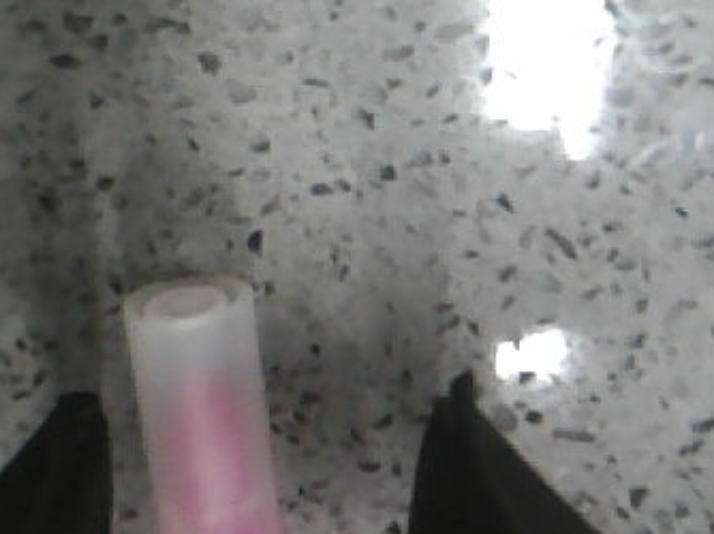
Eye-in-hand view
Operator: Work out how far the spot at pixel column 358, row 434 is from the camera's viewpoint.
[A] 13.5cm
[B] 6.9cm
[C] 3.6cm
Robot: [A] 13.5cm
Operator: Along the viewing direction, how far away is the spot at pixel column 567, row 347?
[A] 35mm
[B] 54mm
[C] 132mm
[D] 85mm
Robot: [C] 132mm
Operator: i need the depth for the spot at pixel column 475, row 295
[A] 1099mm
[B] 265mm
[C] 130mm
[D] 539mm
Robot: [C] 130mm
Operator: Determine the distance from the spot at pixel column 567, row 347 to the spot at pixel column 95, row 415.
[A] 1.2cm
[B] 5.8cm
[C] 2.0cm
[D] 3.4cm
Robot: [B] 5.8cm
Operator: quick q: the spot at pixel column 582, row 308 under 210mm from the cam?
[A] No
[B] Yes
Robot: [B] Yes
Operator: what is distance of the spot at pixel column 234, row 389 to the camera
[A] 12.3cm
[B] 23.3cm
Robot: [A] 12.3cm
